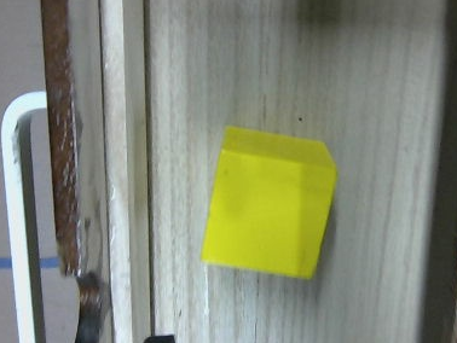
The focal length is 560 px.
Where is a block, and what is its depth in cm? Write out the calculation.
Pixel: (275, 181)
Endpoints: (213, 193), (328, 212)
Size in pixels = √((328 − 213)² + (212 − 193)²) = 117 px
Physical size ≈ 4.8 cm
Depth = focal length × physical size ÷ size in pixels = 560 × 4.8 ÷ 117 = 23.0 cm
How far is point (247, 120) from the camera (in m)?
0.270
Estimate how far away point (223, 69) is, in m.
0.263
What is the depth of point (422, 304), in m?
0.302
